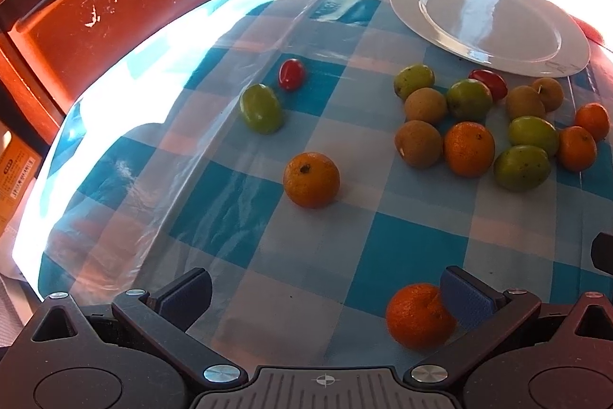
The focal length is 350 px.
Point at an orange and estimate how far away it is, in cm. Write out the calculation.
Position in the image: (311, 175)
Endpoints: (283, 180), (339, 180)
Apparent span = 339 - 283 = 56 px
Physical span: about 3.1 cm
Depth = focal length * physical span / apparent span = 350 * 3.1 / 56 = 19.4 cm
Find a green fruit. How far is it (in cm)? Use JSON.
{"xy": [525, 130], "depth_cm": 19.7}
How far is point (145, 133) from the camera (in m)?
0.247
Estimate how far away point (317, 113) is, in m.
0.242
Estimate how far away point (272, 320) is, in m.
0.173
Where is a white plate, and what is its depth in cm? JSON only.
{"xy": [490, 21], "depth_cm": 29.2}
